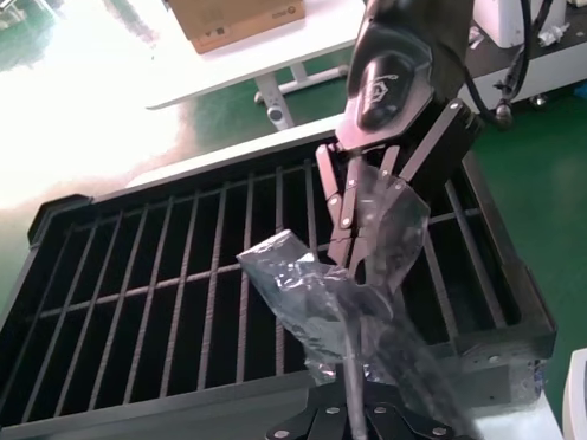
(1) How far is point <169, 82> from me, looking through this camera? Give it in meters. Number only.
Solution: 1.20
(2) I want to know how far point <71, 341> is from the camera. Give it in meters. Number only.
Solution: 0.56
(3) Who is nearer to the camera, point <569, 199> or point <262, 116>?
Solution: point <569, 199>
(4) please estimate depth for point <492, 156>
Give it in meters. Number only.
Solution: 1.66
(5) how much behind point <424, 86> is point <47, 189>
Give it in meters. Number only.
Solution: 2.30
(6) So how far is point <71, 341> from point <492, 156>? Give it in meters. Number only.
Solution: 1.53
